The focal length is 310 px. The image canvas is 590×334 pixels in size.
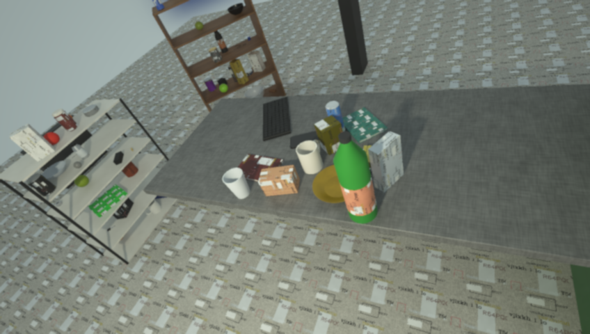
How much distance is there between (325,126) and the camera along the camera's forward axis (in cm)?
113.3

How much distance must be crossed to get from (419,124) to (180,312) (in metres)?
1.512

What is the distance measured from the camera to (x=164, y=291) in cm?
178.4

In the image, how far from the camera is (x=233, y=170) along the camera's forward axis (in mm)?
1146

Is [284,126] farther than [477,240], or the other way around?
[284,126]

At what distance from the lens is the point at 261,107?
5.235ft

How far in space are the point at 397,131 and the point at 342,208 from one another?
1.303 feet

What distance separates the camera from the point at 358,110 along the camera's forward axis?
1.320m

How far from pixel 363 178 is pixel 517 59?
227.2cm

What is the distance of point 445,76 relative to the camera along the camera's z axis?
2.433 metres

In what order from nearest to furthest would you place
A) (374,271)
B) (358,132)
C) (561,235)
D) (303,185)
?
(561,235) < (303,185) < (358,132) < (374,271)

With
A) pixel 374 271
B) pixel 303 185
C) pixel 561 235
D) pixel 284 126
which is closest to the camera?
pixel 561 235

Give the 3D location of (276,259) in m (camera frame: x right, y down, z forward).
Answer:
(-0.102, 0.509, 1.717)

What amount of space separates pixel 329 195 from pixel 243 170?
0.403 m

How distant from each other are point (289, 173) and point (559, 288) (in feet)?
3.855

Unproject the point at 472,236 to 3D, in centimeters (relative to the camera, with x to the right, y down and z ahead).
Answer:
(45.9, 18.1, 80.7)

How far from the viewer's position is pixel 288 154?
1.264 metres

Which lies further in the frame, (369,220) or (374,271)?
(374,271)

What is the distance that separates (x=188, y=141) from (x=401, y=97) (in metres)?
1.033

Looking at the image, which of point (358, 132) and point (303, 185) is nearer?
point (303, 185)

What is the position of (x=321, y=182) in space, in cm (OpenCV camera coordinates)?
(9.1, 5.5, 108.7)

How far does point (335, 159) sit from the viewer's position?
80.1 cm

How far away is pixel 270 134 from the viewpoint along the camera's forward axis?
1.371 meters
